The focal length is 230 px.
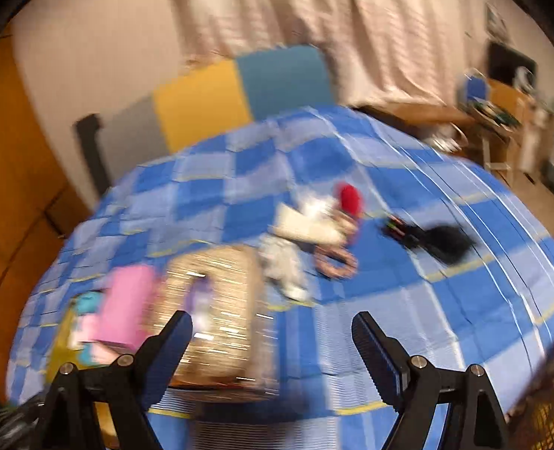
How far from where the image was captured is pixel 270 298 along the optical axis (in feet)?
1.067

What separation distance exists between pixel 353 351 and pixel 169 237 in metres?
0.441

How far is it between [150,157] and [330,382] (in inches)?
42.61

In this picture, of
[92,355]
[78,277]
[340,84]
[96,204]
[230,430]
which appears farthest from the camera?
[96,204]

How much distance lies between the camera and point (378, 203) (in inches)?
17.28

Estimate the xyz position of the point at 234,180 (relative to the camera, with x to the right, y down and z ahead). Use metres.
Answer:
(-0.123, -0.132, 0.666)

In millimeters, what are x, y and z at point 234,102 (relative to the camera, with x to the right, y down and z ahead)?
(-174, -523, 866)

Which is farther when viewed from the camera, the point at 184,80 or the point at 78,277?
the point at 184,80

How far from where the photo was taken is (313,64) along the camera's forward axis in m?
0.836

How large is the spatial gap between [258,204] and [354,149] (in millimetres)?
285

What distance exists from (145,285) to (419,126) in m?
1.016

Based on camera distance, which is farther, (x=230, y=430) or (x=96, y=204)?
(x=96, y=204)

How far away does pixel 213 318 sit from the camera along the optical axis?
0.202 meters

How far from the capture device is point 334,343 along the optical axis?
0.254m

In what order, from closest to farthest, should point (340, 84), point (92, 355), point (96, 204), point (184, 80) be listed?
point (92, 355)
point (184, 80)
point (340, 84)
point (96, 204)

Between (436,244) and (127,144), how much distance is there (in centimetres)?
120.6

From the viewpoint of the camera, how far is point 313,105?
907 mm

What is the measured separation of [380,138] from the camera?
660mm

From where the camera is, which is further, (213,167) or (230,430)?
(213,167)

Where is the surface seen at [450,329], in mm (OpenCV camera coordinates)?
(237, 133, 220)

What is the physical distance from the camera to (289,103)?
0.894 meters

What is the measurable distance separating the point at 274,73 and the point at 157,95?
1.722 ft

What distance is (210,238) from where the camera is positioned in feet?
1.479
